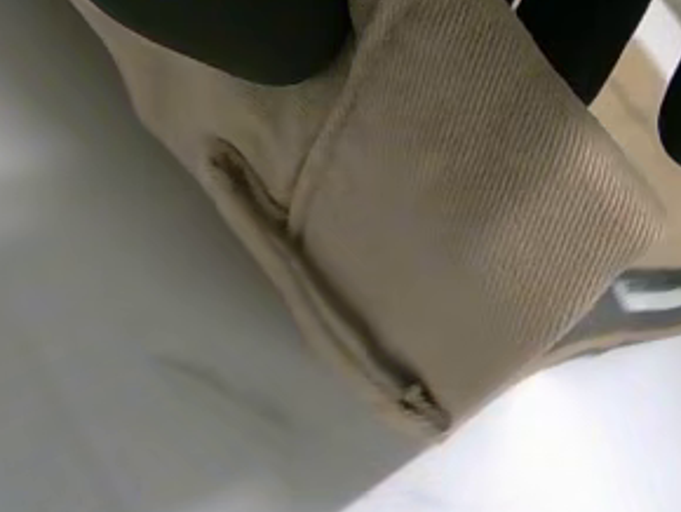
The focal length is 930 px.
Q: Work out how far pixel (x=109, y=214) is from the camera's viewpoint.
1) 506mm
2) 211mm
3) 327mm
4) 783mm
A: 2)
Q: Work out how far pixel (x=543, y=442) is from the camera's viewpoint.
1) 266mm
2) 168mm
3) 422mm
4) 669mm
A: 1)
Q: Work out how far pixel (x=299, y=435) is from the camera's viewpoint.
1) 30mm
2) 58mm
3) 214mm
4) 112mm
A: 3)
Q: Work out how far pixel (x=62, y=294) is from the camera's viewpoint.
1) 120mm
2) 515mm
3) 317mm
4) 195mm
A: 4)
